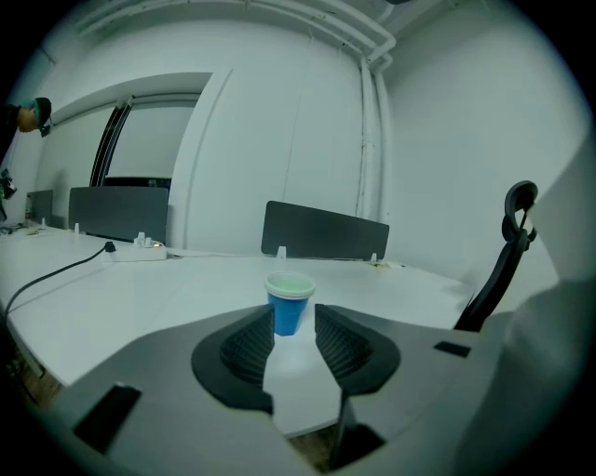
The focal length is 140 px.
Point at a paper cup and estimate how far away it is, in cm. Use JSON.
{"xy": [290, 304], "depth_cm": 17.6}
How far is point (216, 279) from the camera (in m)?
0.329
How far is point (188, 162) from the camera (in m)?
0.519
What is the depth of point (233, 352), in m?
0.059
